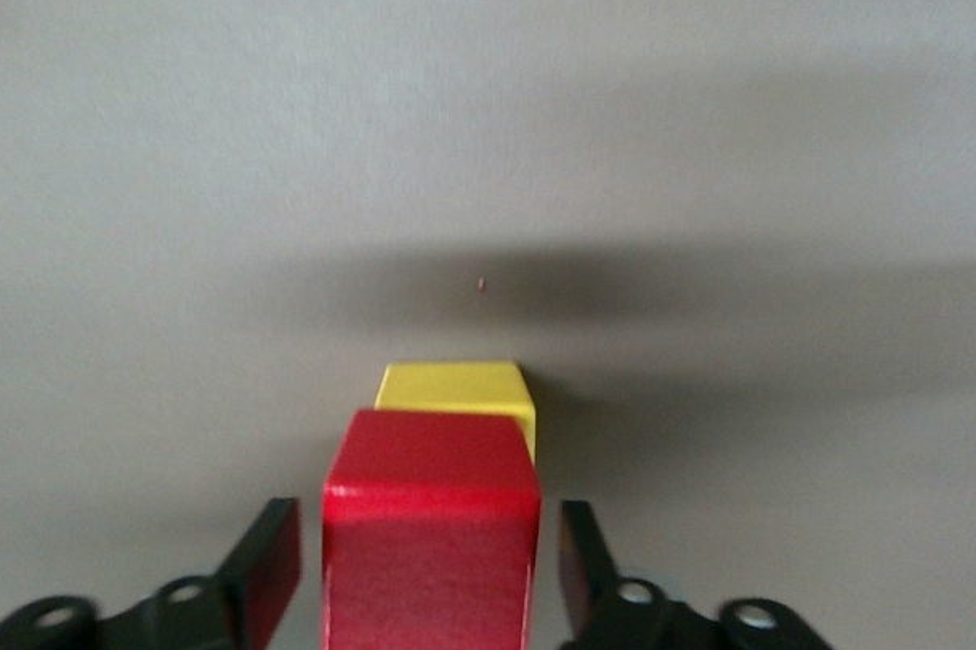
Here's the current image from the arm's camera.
The camera is separated from the yellow block at (428, 386) by 21.2 centimeters.
The Euclidean distance from the gripper fingertips to the red block at (433, 495) is 3.1 centimeters.
To aim directly at the yellow block at (428, 386), the end effector must shift, in its own camera frame, up.
Compared with the fingertips, the yellow block at (428, 386) sits off to the side by 0.3 centimeters to the left.
